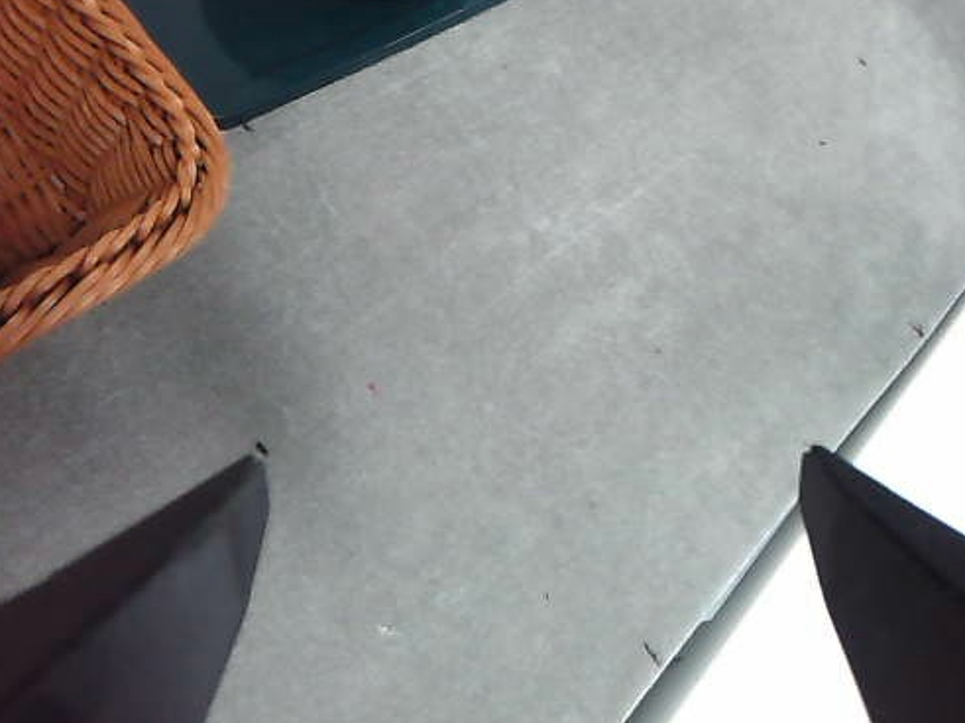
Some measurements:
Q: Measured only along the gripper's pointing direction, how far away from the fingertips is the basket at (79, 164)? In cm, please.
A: 17.9 centimeters
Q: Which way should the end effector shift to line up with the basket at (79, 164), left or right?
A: left
